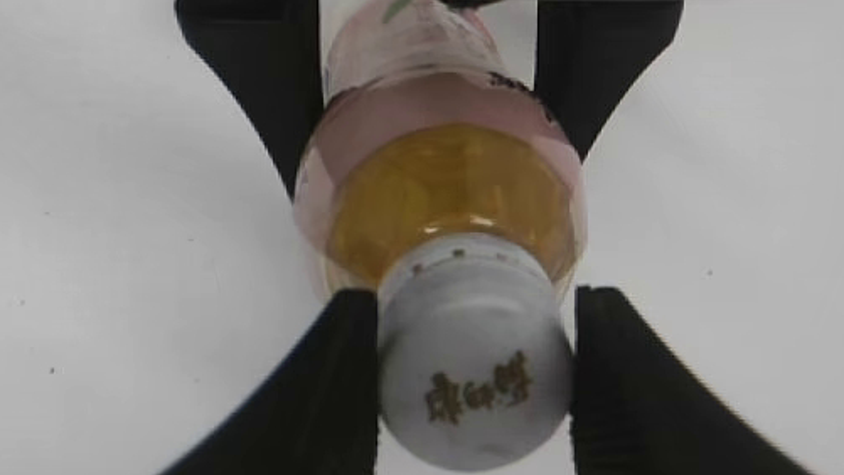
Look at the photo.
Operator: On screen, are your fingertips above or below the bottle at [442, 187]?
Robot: below
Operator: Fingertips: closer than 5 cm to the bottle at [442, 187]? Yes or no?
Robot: yes
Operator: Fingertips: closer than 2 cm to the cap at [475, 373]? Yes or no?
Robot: yes
